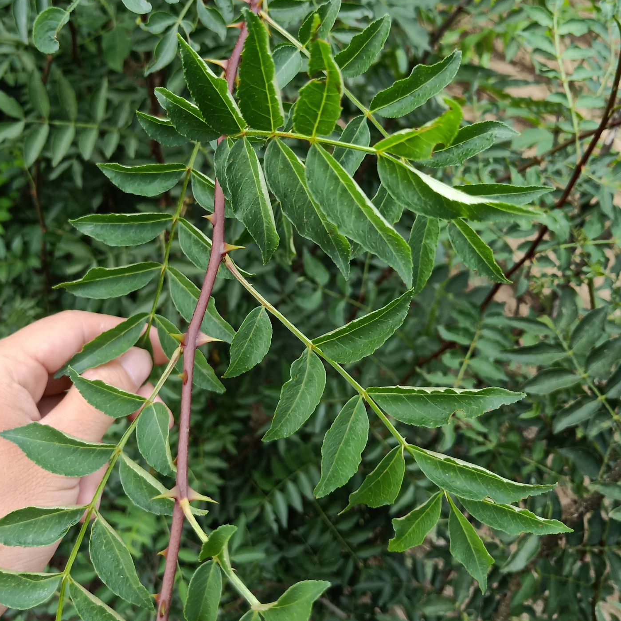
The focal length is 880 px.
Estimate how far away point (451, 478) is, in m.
0.342
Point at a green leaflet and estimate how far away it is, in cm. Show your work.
Location: (439, 195)
Edge pixels: (380, 175), (536, 215)
Size in the image = √((536 - 380)² + (215 - 175)²) = 161 px
True size ≈ 5.3 cm
Depth = focal length × true size / size in the image = 880 × 5.3 / 161 = 29.0 cm
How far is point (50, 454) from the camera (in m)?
0.357
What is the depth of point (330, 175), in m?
0.301
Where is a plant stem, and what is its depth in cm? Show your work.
Location: (314, 348)
Edge pixels: (225, 261), (406, 443)
Size in the image = √((406 - 225)² + (443 - 261)²) = 257 px
True size ≈ 10.5 cm
Depth = focal length × true size / size in the image = 880 × 10.5 / 257 = 36.0 cm
